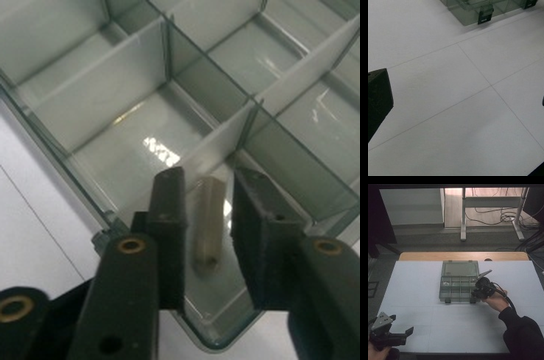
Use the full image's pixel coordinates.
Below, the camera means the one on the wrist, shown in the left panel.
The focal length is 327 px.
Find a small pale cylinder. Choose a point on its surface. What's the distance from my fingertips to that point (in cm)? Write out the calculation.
Where the fingertips would meet: at (205, 198), depth ≈ 11.2 cm
Small pale cylinder: at (207, 225), depth ≈ 12.2 cm
Ahead = object depth - fingertip depth = 12.2 - 11.2 = 1.0 cm
Right of the fingertips ≈ 0.2 cm
Down from the fingertips ≈ 1.1 cm
Straight-line distance = √(ahead² + right² + down²) = √(1.0² + 0.2² + 1.1²) = 1.5 cm
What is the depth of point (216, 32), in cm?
15.7
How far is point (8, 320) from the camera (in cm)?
5.2
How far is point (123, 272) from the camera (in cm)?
5.9
